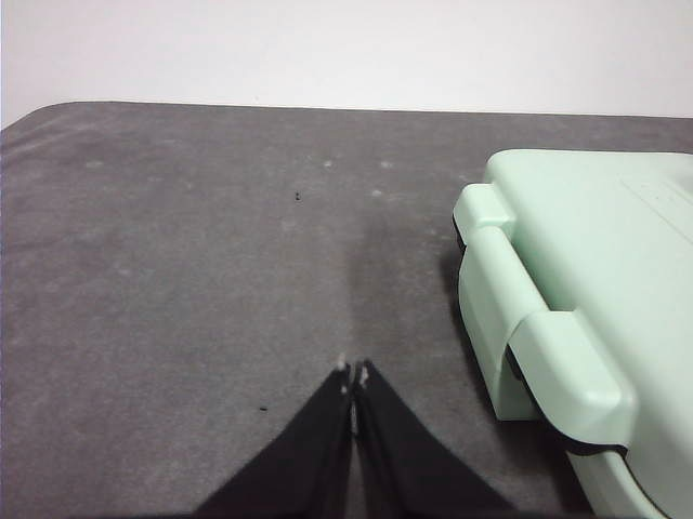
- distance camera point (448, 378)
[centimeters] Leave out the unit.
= 27.4
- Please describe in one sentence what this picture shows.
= The picture shows a dark grey surface with a few small specks, a pale green object with rounded edges and hinge-like parts at the right, a dark gripper at the bottom, and a plain light background.
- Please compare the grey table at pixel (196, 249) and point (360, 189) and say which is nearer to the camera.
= grey table at pixel (196, 249)
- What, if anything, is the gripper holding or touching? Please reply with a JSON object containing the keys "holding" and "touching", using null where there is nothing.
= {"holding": null, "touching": null}
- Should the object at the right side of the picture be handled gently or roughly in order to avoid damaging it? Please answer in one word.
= Gently
